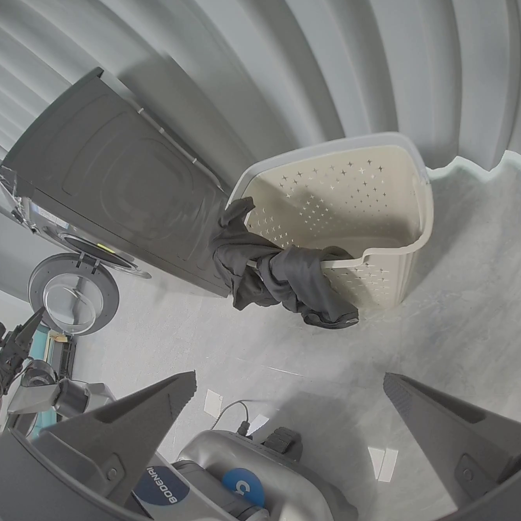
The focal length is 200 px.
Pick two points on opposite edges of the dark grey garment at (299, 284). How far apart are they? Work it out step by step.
True span ~ 34.9 cm
Edges: (214, 236), (358, 318)
Span in pixels = sqrt((358 - 214)**2 + (318 - 236)**2) = 166 px
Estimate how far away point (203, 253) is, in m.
0.692
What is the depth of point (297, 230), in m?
0.650
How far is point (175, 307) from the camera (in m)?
0.992
